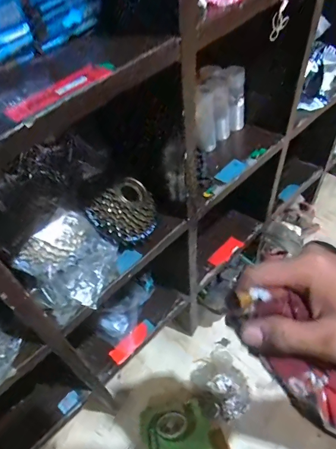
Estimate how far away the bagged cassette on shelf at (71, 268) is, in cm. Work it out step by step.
Edge pixels: (28, 238), (95, 308)
True size ≈ 10.6 cm
Size in the image = sqrt((95 - 28)^2 + (308 - 238)^2) = 97 px
Focal length ≈ 350 px
Depth = focal length * true size / size in the image = 350 * 10.6 / 97 = 38.2 cm
